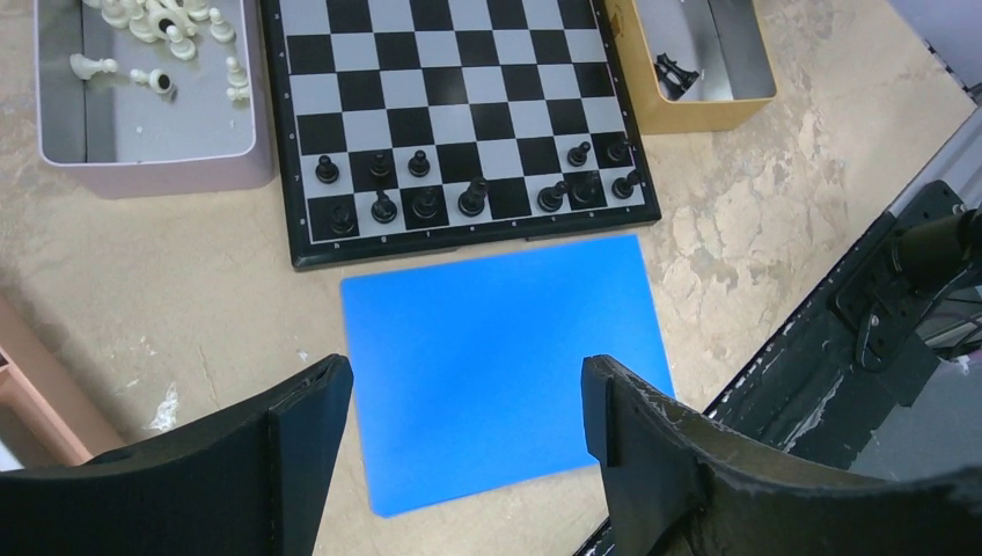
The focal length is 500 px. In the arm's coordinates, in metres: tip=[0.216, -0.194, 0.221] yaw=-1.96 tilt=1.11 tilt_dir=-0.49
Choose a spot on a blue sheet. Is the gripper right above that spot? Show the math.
Blue sheet: at (475, 333)
Spot straight below the gripper: (425, 396)
Error right in the image: about 0.034 m
Error up in the image: about 0.044 m
Image right, in the arm's axes = (cos(yaw), sin(yaw)) = (cos(-1.96), sin(-1.96)) = (-0.379, -0.925)
Image up, in the arm's axes = (-sin(yaw), cos(yaw)) = (0.925, -0.379)
Move = error right * image right + error up * image up = 0.034 * (-0.379, -0.925) + 0.044 * (0.925, -0.379) = (0.028, -0.048) m
Goal = tip + move = (0.216, -0.194) + (0.028, -0.048) = (0.244, -0.242) m
Distance to move = sqrt(0.028^2 + (-0.048)^2) = 0.056 m
Lined up (within 0.02 m)? 0.056 >= 0.02, so no
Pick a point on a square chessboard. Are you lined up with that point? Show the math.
Square chessboard: at (471, 86)
Spot straight below the gripper: (425, 396)
Error right in the image: about 0.025 m
Error up in the image: about 0.233 m
Image right, in the arm's axes = (cos(yaw), sin(yaw)) = (cos(-1.96), sin(-1.96)) = (-0.379, -0.925)
Image up, in the arm's axes = (-sin(yaw), cos(yaw)) = (0.925, -0.379)
Move = error right * image right + error up * image up = 0.025 * (-0.379, -0.925) + 0.233 * (0.925, -0.379) = (0.206, -0.111) m
Goal = tip + move = (0.216, -0.194) + (0.206, -0.111) = (0.422, -0.305) m
Distance to move = sqrt(0.206^2 + (-0.111)^2) = 0.234 m
Lined up (within 0.02 m)? 0.234 >= 0.02, so no
